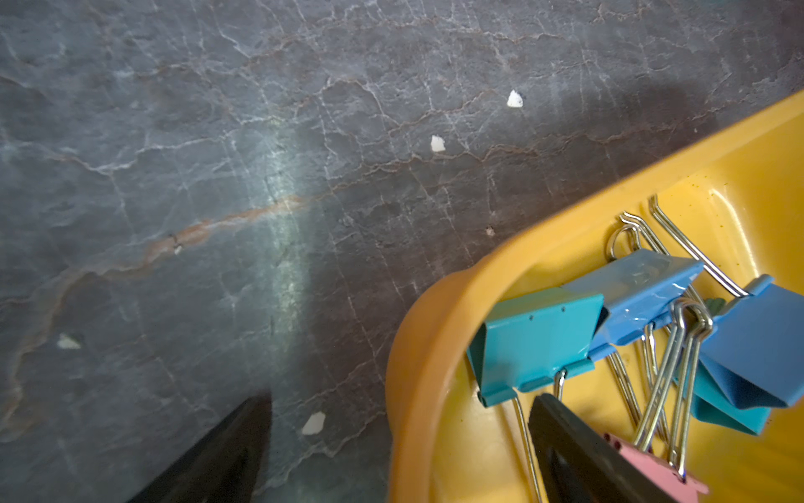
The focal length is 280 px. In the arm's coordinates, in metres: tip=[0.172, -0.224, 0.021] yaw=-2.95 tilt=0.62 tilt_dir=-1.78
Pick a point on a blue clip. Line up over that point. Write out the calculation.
Blue clip: pixel (534, 334)
Going straight down, the gripper lands at: (389, 391)
Offset right in the image ≈ 0.046 m
Offset up in the image ≈ 0.023 m
Image right, in the arm's axes = (cos(yaw), sin(yaw)) = (cos(-2.95), sin(-2.95)) = (-0.982, -0.190)
Image up, in the arm's axes = (-sin(yaw), cos(yaw)) = (0.190, -0.982)
Move = offset right × image right + offset up × image up = 0.046 × (-0.982, -0.190) + 0.023 × (0.190, -0.982) = (-0.041, -0.031) m
Target = tip + move = (0.172, -0.224) + (-0.041, -0.031) = (0.131, -0.255) m
Length of the move = √((-0.041)² + (-0.031)²) = 0.051 m
Lined up already (within 0.02 m)? 0.051 ≥ 0.02, so no
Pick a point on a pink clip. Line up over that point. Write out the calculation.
Pink clip: pixel (654, 467)
Going straight down, the gripper lands at: (389, 391)
Offset right in the image ≈ 0.103 m
Offset up in the image ≈ -0.029 m
Image right, in the arm's axes = (cos(yaw), sin(yaw)) = (cos(-2.95), sin(-2.95)) = (-0.982, -0.190)
Image up, in the arm's axes = (-sin(yaw), cos(yaw)) = (0.190, -0.982)
Move = offset right × image right + offset up × image up = 0.103 × (-0.982, -0.190) + (-0.029) × (0.190, -0.982) = (-0.107, 0.009) m
Target = tip + move = (0.172, -0.224) + (-0.107, 0.009) = (0.065, -0.215) m
Length of the move = √((-0.107)² + 0.009²) = 0.107 m
Lined up already (within 0.02 m)? 0.107 ≥ 0.02, so no
